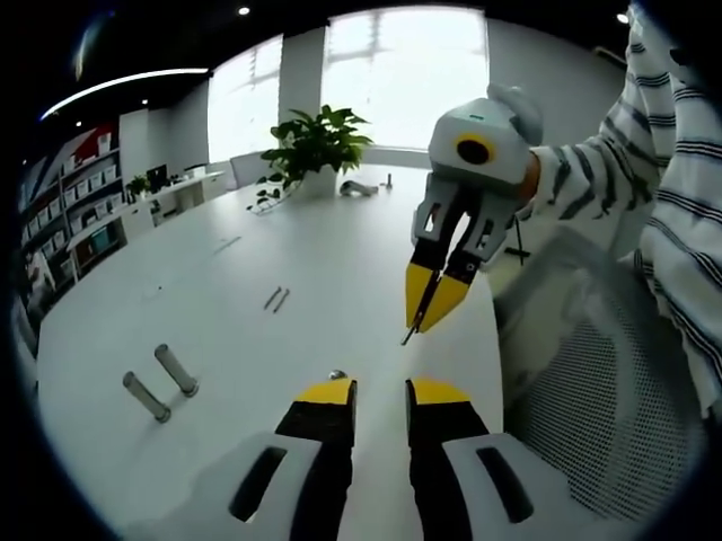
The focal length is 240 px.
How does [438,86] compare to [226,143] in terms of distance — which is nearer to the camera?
[438,86]

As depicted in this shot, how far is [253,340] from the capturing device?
260 mm

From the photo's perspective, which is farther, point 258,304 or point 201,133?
point 201,133

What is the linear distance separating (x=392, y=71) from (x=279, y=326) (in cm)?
264.0

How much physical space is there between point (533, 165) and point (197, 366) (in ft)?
1.419

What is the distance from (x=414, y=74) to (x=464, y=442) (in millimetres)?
2690

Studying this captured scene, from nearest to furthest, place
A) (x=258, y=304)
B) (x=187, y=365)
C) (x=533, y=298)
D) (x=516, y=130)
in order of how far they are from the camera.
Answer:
(x=516, y=130), (x=187, y=365), (x=533, y=298), (x=258, y=304)

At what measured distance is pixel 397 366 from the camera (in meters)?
0.243

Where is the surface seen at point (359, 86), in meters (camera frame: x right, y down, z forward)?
(-0.187, -2.017, 1.954)

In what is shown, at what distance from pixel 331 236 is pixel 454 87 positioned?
2275 millimetres

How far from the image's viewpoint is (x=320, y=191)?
0.869 meters

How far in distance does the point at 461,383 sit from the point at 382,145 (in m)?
2.509

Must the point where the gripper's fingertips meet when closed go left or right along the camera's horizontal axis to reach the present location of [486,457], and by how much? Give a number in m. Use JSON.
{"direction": "right", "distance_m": 0.029}

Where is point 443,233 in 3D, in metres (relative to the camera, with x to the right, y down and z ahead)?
(0.053, -0.033, 0.182)

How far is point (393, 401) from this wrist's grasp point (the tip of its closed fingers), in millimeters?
111

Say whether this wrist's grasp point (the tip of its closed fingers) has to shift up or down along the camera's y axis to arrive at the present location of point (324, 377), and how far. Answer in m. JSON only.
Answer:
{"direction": "down", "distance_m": 0.047}

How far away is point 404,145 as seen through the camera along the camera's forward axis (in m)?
2.194

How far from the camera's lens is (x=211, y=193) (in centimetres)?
241.6

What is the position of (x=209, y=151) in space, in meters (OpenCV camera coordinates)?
(-2.922, -2.161, 2.983)

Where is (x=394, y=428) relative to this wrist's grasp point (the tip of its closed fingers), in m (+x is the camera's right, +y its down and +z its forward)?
(0.012, 0.079, 0.066)

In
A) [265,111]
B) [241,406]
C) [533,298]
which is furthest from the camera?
[265,111]

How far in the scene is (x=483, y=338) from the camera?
277 mm

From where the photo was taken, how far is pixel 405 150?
216.9cm

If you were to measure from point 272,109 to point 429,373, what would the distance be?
3470 mm

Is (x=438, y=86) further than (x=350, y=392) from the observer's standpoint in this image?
Yes

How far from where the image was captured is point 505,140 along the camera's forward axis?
120mm

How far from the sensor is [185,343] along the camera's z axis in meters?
0.237
